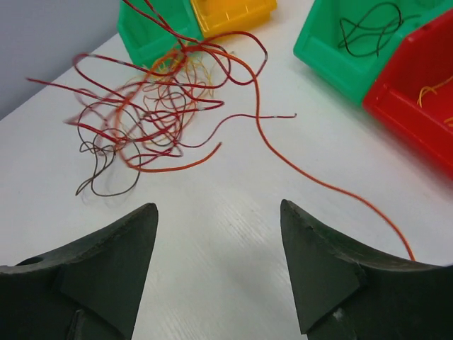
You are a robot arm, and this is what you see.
Does steering the gripper right carry it away from the glossy plastic red bin at [420, 64]? no
If the glossy plastic red bin at [420, 64] stays put, which way does the yellow bin at [217, 15] go to reach it, right or left? right
To be at the yellow bin at [217, 15], must the glossy plastic red bin at [420, 64] go farther from the camera or closer to it? farther
